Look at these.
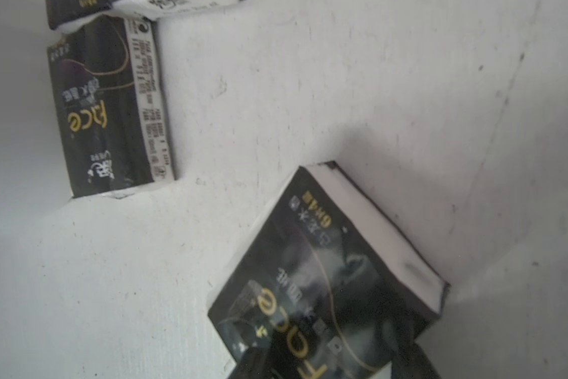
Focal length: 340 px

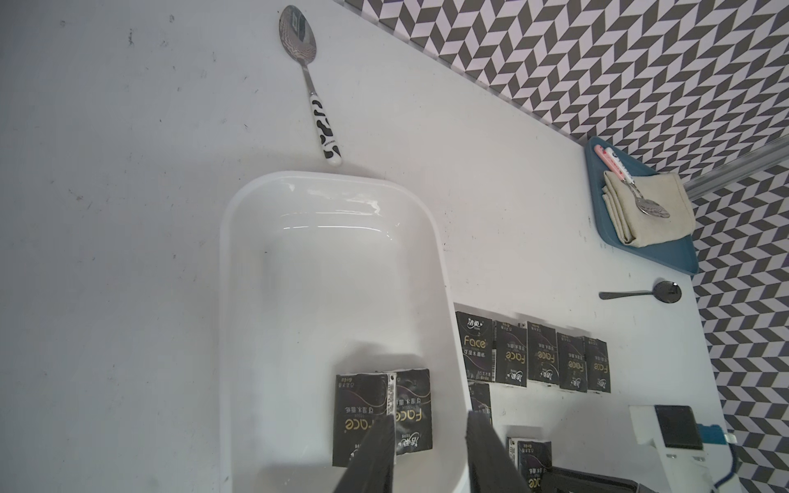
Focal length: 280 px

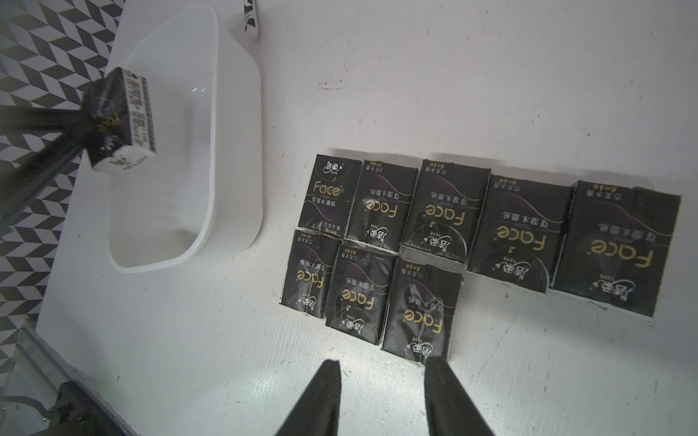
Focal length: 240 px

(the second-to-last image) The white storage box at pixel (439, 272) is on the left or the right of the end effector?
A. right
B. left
A

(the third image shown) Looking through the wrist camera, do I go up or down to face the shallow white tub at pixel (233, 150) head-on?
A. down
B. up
B

